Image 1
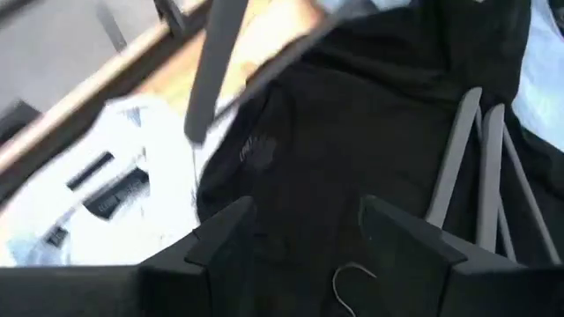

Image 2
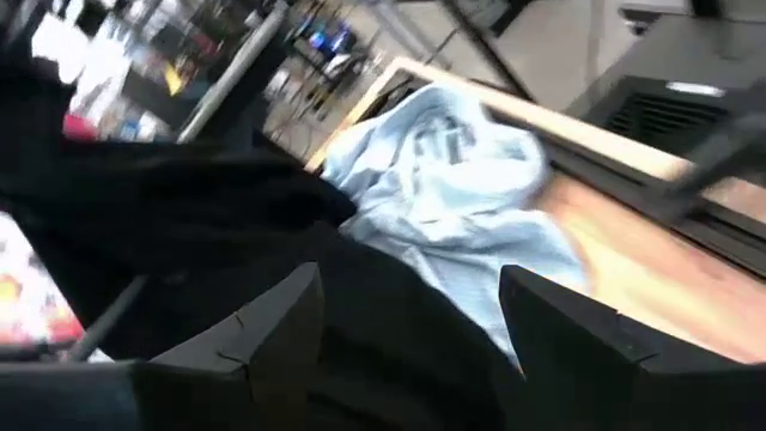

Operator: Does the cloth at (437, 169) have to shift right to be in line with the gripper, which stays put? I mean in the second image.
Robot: No
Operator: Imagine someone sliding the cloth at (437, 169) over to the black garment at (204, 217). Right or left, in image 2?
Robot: Left
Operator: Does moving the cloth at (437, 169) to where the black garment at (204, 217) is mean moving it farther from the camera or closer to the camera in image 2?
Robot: Closer
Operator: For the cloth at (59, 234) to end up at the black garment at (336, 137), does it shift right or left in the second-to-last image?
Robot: Right
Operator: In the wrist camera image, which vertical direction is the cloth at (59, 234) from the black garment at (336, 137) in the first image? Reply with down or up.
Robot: Down
